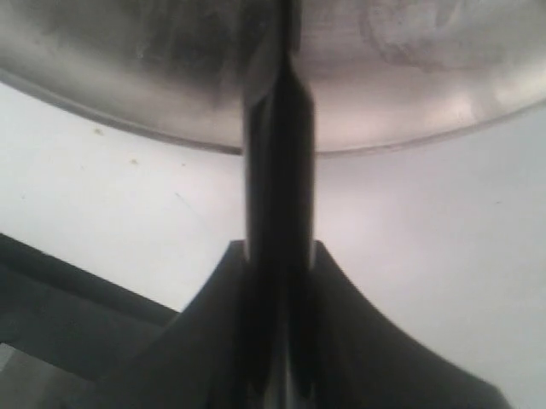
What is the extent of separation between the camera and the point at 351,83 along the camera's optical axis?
0.445 ft

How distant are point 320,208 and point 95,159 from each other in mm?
91

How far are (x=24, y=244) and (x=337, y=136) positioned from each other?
5.55 inches

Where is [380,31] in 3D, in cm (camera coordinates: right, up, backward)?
(3.2, 4.6, -12.5)

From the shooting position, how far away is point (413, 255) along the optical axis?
20.0 centimetres

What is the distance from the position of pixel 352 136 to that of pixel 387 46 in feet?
0.109

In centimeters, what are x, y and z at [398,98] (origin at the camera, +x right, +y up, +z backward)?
(4.2, 2.9, -14.1)

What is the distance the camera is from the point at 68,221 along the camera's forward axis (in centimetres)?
17.6

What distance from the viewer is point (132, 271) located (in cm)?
19.8

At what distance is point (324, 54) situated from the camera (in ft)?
0.422

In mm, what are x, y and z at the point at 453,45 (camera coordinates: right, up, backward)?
(55, 43, -130)

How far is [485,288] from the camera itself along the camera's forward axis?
218mm

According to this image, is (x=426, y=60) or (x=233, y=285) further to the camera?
(x=426, y=60)

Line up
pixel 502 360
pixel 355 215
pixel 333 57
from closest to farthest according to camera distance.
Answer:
pixel 333 57
pixel 355 215
pixel 502 360

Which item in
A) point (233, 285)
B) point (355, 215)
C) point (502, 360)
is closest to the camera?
point (233, 285)

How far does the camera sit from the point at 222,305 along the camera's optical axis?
0.087 meters

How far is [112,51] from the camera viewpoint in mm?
123

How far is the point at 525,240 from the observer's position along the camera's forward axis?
19.5 centimetres

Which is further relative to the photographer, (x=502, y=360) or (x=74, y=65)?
(x=502, y=360)

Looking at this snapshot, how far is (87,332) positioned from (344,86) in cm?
18.7

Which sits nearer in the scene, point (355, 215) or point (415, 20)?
point (415, 20)

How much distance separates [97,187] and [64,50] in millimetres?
59
